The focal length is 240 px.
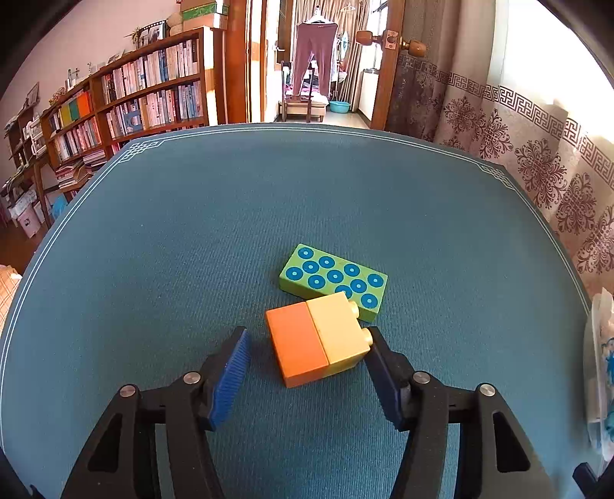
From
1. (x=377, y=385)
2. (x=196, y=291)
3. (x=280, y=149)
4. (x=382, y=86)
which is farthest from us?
(x=382, y=86)

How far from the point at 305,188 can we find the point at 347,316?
0.146 metres

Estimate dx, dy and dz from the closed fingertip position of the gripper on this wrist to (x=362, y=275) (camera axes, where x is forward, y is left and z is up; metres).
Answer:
(0.007, -0.032, 0.032)

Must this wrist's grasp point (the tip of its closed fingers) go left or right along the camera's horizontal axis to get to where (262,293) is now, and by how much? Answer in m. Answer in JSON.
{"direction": "left", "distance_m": 0.028}

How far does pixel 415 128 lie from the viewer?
28.18 inches

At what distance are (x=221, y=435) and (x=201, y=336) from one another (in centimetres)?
5.7

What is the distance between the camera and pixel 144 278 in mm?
143

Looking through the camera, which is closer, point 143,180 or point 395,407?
point 395,407

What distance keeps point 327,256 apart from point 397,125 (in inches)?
34.20

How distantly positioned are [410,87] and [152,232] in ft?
3.004

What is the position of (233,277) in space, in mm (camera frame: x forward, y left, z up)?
(149, 49, -5)

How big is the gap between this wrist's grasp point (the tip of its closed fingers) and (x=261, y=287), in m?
0.040

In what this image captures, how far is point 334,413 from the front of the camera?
0.103 m

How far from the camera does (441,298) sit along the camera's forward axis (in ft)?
0.486

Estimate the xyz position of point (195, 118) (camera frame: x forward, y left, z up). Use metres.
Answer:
(0.932, 0.580, 0.777)

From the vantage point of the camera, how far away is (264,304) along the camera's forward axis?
13.9cm

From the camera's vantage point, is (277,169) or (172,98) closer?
(277,169)

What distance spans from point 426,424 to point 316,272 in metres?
0.100

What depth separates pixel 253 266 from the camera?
0.155 metres

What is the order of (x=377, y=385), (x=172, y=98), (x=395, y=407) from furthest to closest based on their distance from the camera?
(x=172, y=98)
(x=377, y=385)
(x=395, y=407)

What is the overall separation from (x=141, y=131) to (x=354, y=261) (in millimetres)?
1488

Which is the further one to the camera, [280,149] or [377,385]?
[280,149]

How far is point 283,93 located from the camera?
92.92 inches

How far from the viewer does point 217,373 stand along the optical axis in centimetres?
7.8

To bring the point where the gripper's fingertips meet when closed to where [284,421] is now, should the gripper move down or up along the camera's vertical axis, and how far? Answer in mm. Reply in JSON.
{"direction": "down", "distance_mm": 40}

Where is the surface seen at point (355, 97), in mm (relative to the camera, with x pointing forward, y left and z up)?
(3176, -798, 2928)

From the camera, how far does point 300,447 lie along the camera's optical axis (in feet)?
0.300
